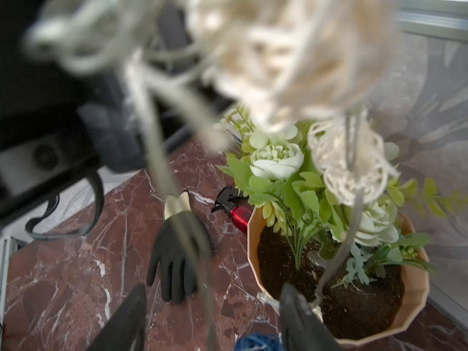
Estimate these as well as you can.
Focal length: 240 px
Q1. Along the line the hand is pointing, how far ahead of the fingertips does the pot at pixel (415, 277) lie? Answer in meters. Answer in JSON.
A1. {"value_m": 0.123}

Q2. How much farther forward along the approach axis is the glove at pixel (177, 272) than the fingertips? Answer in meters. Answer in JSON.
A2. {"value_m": 0.276}

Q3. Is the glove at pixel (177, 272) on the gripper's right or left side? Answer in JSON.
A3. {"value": "left"}

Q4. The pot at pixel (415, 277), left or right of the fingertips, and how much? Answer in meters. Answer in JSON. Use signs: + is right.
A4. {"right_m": 0.228}

